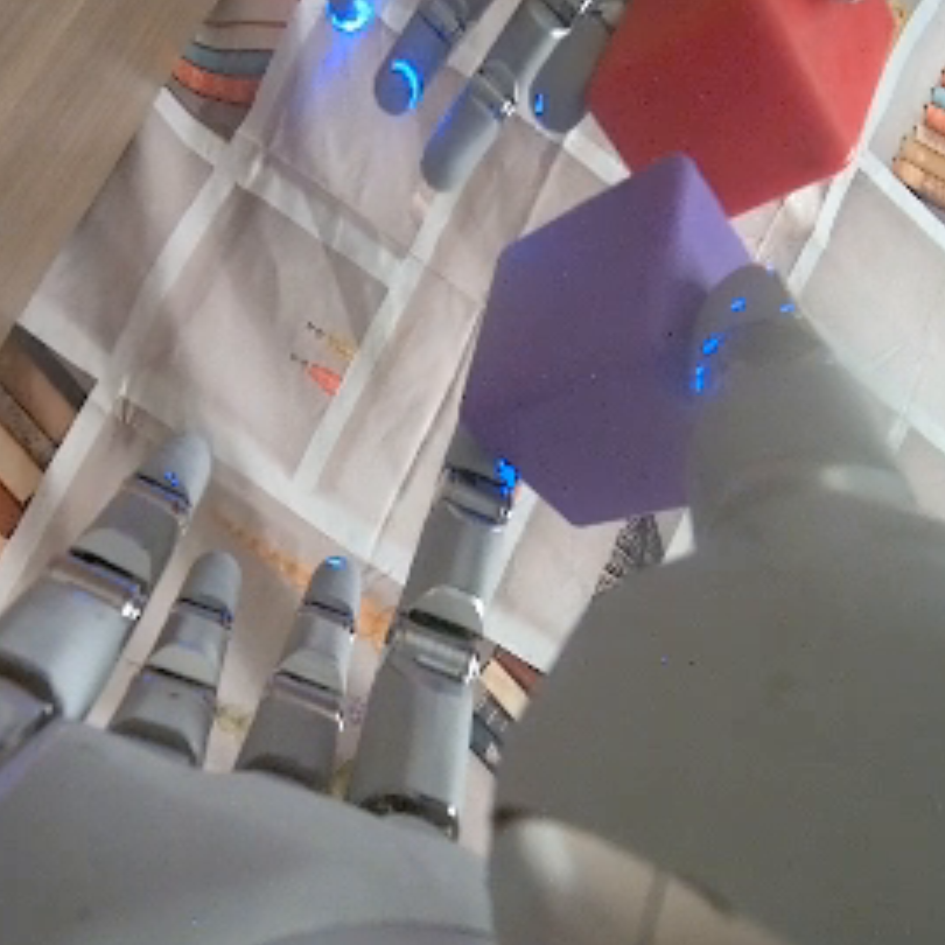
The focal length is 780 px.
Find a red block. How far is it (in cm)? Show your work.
Pixel: (747, 57)
Opposite edges: (596, 71), (883, 71)
Apparent size = 883 - 596 = 287 px
Physical size ≈ 5.5 cm
Depth = focal length · physical size / apparent size = 780 · 5.5 / 287 = 14.9 cm
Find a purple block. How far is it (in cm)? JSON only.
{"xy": [628, 327], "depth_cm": 11.9}
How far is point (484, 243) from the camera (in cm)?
59.8
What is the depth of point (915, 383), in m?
0.70
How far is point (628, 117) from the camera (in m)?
0.17
